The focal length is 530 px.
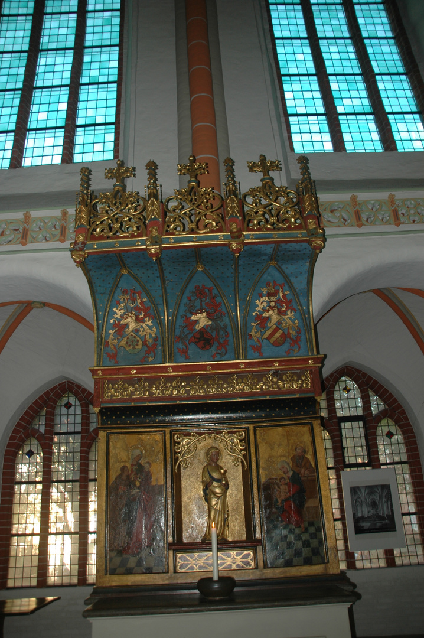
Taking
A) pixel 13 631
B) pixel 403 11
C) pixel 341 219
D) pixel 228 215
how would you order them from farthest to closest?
1. pixel 403 11
2. pixel 13 631
3. pixel 341 219
4. pixel 228 215

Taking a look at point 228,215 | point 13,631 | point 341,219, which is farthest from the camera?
point 13,631

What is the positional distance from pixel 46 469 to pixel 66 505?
0.71 meters

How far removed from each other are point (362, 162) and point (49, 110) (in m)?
5.34

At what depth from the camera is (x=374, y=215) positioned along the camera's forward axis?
22.5 feet

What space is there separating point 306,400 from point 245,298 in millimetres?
1365

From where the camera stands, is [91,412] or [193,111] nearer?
[193,111]

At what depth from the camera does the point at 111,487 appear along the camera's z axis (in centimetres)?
564

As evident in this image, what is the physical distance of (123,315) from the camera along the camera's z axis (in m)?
6.17

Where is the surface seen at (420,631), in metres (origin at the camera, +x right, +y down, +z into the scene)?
(3.34, 5.00, 8.47)

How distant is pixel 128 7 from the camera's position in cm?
1020

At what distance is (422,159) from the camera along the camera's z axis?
7.77 meters

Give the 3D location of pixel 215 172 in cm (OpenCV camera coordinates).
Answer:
(4, -189, 679)

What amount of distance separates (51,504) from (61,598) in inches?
58.7

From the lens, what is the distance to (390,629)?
333 inches

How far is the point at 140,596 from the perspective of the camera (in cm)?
512

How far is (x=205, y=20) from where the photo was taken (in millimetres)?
8695

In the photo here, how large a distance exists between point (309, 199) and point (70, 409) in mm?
6296

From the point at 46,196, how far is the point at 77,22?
16.4ft

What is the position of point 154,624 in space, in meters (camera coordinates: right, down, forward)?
(-0.49, 2.60, 4.50)

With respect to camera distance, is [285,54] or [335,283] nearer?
[335,283]

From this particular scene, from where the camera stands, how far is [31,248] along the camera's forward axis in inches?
260

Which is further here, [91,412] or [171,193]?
[91,412]
